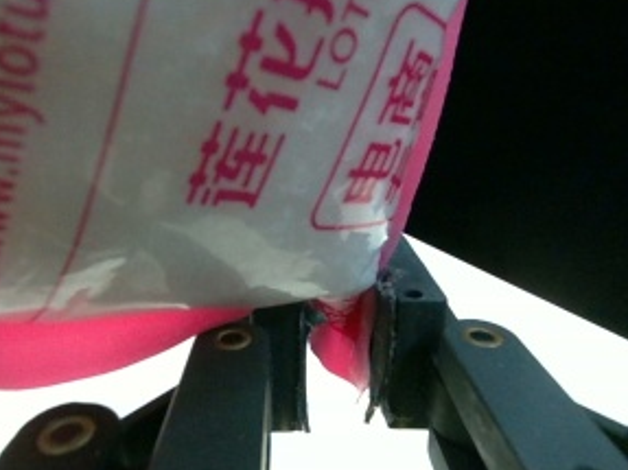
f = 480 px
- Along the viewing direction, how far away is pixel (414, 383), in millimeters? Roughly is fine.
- 80 mm
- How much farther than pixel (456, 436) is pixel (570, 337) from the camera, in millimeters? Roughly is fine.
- 168 mm
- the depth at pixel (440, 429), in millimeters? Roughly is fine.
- 77 mm
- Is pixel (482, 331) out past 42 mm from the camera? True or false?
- true
